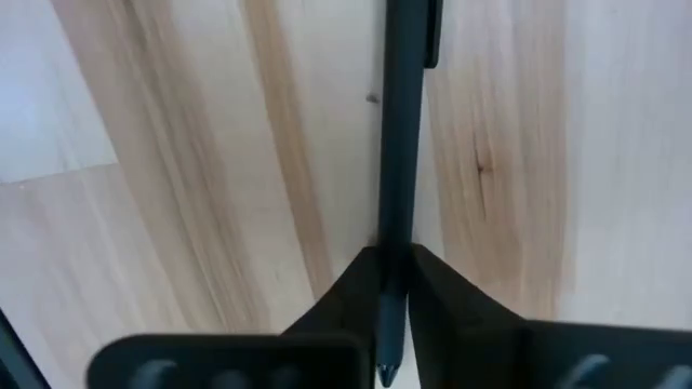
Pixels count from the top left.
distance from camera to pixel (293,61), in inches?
Close to 3.3in.
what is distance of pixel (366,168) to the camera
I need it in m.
About 0.094m.
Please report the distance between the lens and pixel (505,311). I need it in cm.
It's about 6.2cm away.
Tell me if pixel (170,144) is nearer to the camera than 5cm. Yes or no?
No.
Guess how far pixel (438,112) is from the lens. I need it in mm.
89mm, roughly.
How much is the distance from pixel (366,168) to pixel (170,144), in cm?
They're about 5.1cm apart.
